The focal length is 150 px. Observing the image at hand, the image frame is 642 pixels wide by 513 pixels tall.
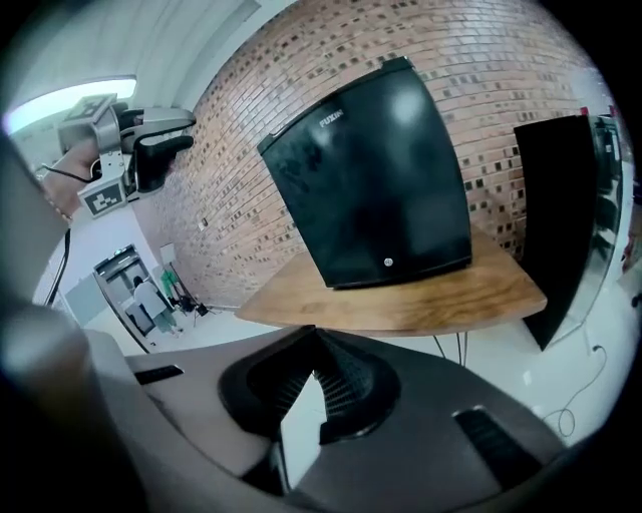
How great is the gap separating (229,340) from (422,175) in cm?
249.0

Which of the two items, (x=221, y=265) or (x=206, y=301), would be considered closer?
(x=221, y=265)

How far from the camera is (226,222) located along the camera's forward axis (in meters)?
1.408

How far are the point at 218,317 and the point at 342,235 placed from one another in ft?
10.655

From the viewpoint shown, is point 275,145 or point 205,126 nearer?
point 275,145

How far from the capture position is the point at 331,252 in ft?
1.342

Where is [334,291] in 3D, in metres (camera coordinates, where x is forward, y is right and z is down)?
(0.486, 0.057, 0.135)

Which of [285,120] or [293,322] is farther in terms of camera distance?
[285,120]

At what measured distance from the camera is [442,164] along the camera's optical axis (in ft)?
0.719

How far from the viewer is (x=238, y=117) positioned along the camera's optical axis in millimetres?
841

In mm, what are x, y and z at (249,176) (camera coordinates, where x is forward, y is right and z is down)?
(1053, -526, -570)

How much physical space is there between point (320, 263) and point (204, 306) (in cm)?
403.1

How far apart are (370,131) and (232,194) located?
131.6 centimetres

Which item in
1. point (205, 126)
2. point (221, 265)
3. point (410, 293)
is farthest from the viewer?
point (221, 265)

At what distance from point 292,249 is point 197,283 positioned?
292.2 cm

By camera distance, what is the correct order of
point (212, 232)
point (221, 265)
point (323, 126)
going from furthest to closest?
point (221, 265), point (212, 232), point (323, 126)

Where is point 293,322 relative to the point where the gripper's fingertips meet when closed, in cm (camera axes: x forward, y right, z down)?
(32.3, -6.5, 16.5)

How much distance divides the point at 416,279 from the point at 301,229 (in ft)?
1.113

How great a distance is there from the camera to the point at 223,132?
94.1 cm

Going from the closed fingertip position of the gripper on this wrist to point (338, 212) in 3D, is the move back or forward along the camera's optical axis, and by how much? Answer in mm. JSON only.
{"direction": "forward", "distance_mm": 241}

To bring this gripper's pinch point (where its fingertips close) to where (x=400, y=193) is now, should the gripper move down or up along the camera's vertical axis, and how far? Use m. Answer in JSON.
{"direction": "up", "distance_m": 0.168}

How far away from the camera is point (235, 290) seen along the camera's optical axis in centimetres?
202.0

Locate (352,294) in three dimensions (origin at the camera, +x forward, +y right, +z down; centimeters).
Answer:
(43.3, 10.5, 13.0)

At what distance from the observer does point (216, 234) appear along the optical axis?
5.184 ft

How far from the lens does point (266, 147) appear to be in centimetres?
33.7

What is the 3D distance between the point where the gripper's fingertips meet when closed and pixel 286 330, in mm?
18

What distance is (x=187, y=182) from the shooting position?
54.90 inches
